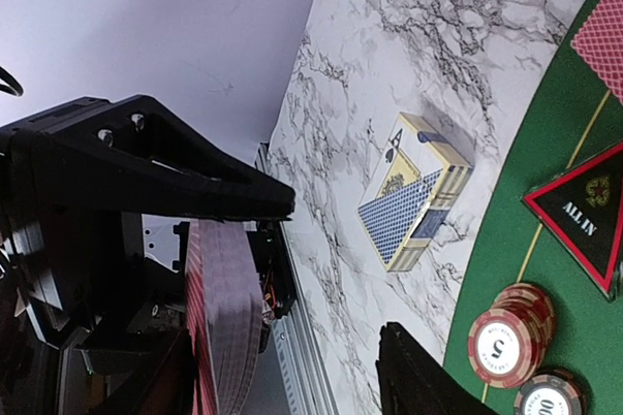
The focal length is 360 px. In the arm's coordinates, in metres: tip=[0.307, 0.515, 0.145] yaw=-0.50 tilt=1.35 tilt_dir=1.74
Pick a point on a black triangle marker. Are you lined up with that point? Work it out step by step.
Black triangle marker: at (580, 205)
Where the gripper would land, going straight down: (287, 345)
Gap right in the picture ≈ 0.039 m
Gap up in the picture ≈ 0.037 m
Picture right, in the arm's axes = (cos(yaw), sin(yaw)) = (cos(-0.50), sin(-0.50)) = (0.878, -0.479)
Picture up, in the arm's axes = (-sin(yaw), cos(yaw)) = (0.479, 0.878)
Move = gap right × picture right + gap up × picture up = 0.039 × (0.878, -0.479) + 0.037 × (0.479, 0.878) = (0.052, 0.014) m
Goal = tip + move = (0.307, 0.515) + (0.052, 0.014) = (0.359, 0.529) m
Distance to move = √(0.052² + 0.014²) = 0.054 m
Lined up (within 0.02 m)? 0.054 ≥ 0.02, so no
